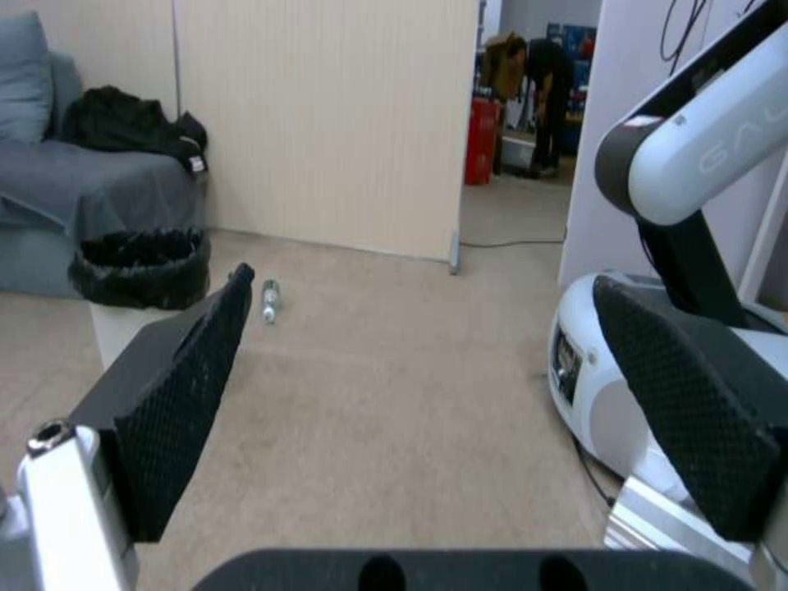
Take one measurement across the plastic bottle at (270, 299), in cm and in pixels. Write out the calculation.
Physical span ≈ 12.9 cm
Edge pixels: (270, 279), (270, 323)
Span in pixels = 323 − 279 = 44 px
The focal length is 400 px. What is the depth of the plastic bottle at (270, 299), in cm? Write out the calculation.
Depth = focal length × physical span / span in pixels = 400 × 12.9 / 44 = 117.3 cm
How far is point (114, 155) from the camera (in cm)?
144.8
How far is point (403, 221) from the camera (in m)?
1.781
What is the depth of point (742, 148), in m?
0.636
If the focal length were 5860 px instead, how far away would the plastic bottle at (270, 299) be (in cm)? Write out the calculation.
Depth = focal length × physical span / span in pixels = 5860 × 12.9 / 44 = 1718.0 cm
